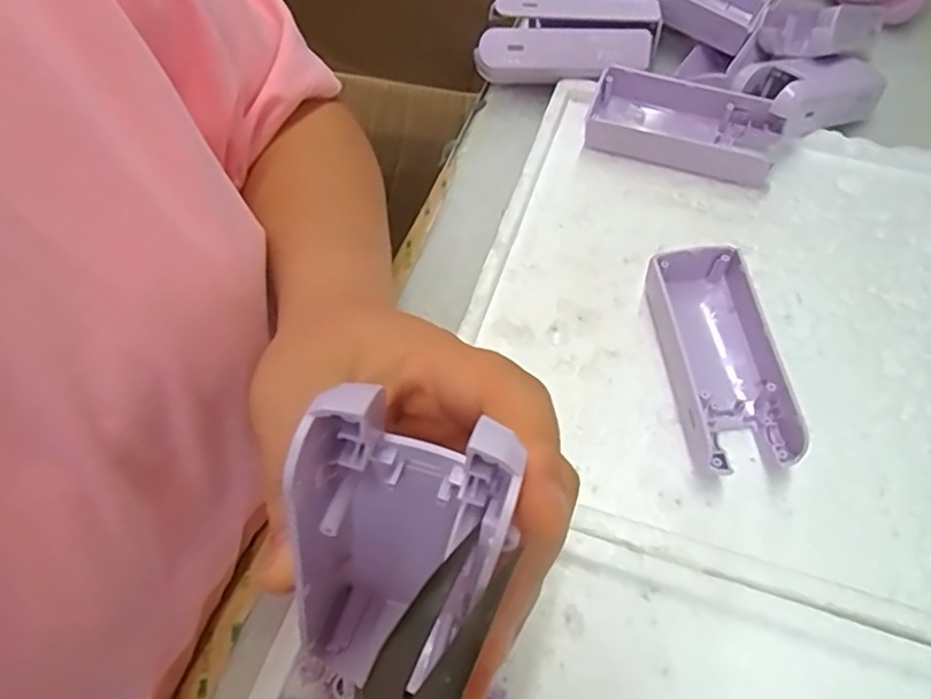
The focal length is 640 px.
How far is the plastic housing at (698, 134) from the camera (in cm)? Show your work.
Opposite edges: (593, 102), (783, 149)
Real span ≈ 11.4 cm
Apparent span = √((783 - 593)² + (149 - 102)²) = 196 px
Distance from the camera = focal length × real span / apparent span = 640 × 11.4 / 196 = 37.2 cm
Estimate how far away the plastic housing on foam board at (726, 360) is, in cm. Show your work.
Opposite edges: (709, 246), (770, 464)
Real span ≈ 10.6 cm
Apparent span = √((770 - 709)² + (464 - 246)²) = 226 px
Distance from the camera = focal length × real span / apparent span = 640 × 10.6 / 226 = 30.0 cm
